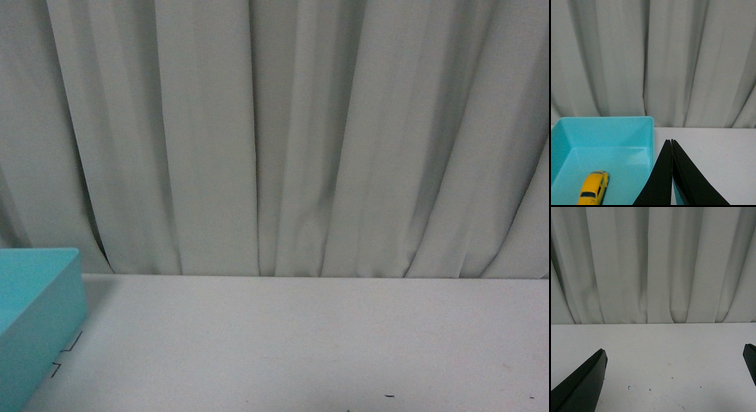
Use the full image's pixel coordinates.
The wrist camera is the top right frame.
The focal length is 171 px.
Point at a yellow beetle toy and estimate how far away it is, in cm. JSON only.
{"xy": [594, 189], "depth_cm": 32.9}
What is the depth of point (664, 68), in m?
0.427
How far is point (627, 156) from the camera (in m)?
0.454
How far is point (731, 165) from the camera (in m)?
0.433
